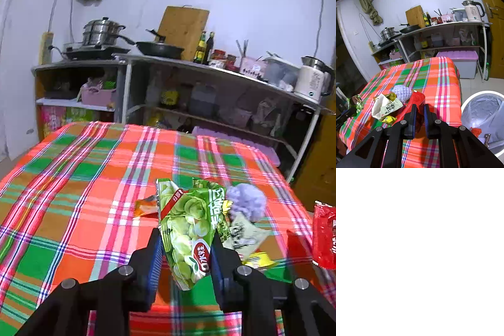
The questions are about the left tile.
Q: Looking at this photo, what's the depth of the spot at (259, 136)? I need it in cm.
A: around 116.0 cm
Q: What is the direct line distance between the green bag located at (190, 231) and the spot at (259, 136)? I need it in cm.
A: around 123.5 cm
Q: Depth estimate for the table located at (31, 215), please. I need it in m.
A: around 0.217 m
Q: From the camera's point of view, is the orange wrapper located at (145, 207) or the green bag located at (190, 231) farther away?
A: the orange wrapper
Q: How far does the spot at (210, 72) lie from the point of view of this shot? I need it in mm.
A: around 864 mm
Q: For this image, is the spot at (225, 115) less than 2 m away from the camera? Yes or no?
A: yes
